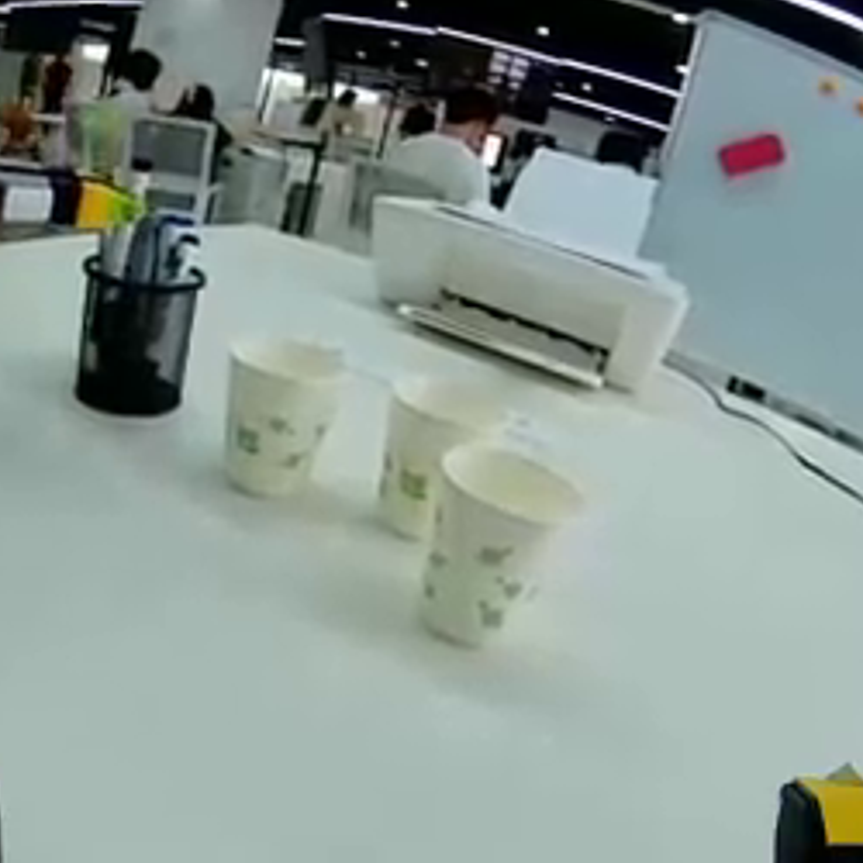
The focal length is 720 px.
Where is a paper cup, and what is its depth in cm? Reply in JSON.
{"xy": [495, 526], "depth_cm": 32.4}
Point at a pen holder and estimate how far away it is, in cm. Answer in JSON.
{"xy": [132, 350], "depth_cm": 47.7}
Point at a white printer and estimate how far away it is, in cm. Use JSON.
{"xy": [595, 319], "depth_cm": 90.0}
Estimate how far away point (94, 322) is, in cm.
47.2
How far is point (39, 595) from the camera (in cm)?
30.5
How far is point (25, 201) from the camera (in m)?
0.362
